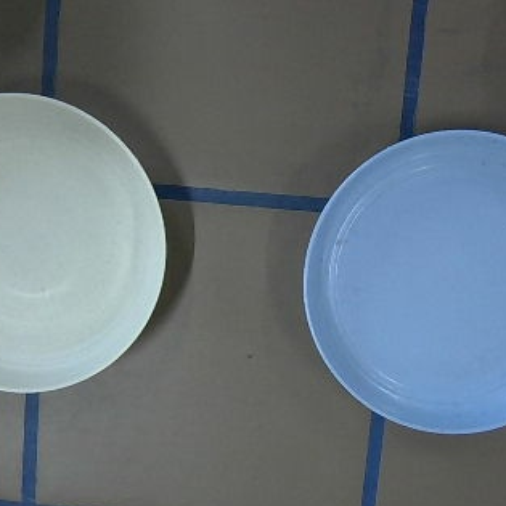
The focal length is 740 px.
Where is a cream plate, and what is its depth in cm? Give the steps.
Location: (20, 240)
Endpoints: (18, 93), (18, 392)
Apparent size = 392 - 93 = 299 px
Real size ~ 20.0 cm
Distance from the camera = focal length * real size / apparent size = 740 * 20.0 / 299 = 49.5 cm
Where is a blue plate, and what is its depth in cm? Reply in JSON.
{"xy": [457, 277], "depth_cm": 50.9}
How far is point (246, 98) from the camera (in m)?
0.50
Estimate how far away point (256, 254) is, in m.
0.52
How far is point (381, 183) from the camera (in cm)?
49.7
